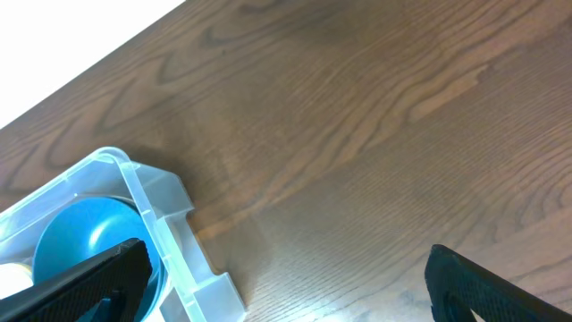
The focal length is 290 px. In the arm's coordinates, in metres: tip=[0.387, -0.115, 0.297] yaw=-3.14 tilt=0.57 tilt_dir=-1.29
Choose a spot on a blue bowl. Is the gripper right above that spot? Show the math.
Blue bowl: pixel (100, 222)
Spot straight below the gripper: (324, 212)
Gap right in the image ≈ -0.299 m
Gap up in the image ≈ -0.017 m
Image right, in the arm's axes = (cos(yaw), sin(yaw)) = (cos(-3.14), sin(-3.14)) = (-1.000, -0.002)
Image up, in the arm's axes = (-sin(yaw), cos(yaw)) = (0.002, -1.000)
Move = gap right × image right + gap up × image up = -0.299 × (-1.000, -0.002) + (-0.017) × (0.002, -1.000) = (0.299, 0.018) m
Goal = tip + move = (0.387, -0.115) + (0.299, 0.018) = (0.686, -0.097) m
Distance to move = √(0.299² + 0.018²) = 0.300 m
Lined up (within 0.02 m)? 0.300 ≥ 0.02, so no
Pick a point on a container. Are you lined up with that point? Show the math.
Container: pixel (203, 300)
Spot straight below the gripper: (324, 212)
Gap right in the image ≈ -0.123 m
Gap up in the image ≈ -0.089 m
Image right, in the arm's axes = (cos(yaw), sin(yaw)) = (cos(-3.14), sin(-3.14)) = (-1.000, -0.002)
Image up, in the arm's axes = (-sin(yaw), cos(yaw)) = (0.002, -1.000)
Move = gap right × image right + gap up × image up = -0.123 × (-1.000, -0.002) + (-0.089) × (0.002, -1.000) = (0.123, 0.089) m
Goal = tip + move = (0.387, -0.115) + (0.123, 0.089) = (0.510, -0.026) m
Distance to move = √(0.123² + 0.089²) = 0.152 m
Lined up (within 0.02 m)? 0.152 ≥ 0.02, so no
